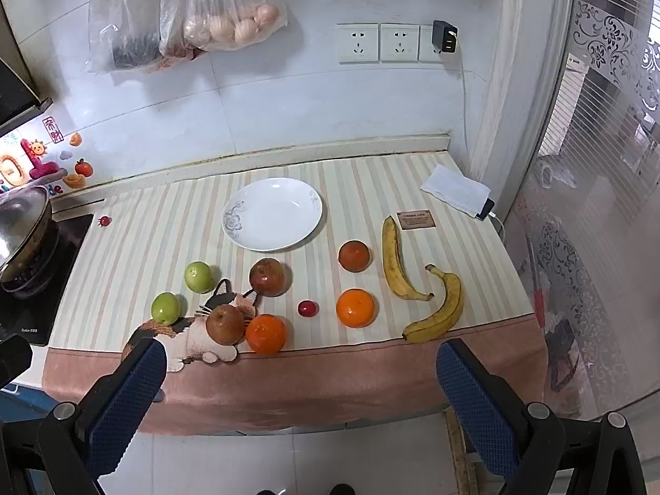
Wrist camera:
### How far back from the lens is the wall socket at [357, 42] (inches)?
22.5 inches, roughly.

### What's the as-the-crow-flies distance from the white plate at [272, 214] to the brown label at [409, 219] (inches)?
Best guess: 11.5 inches.

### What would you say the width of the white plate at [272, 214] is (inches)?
I'd put it at 8.3 inches.

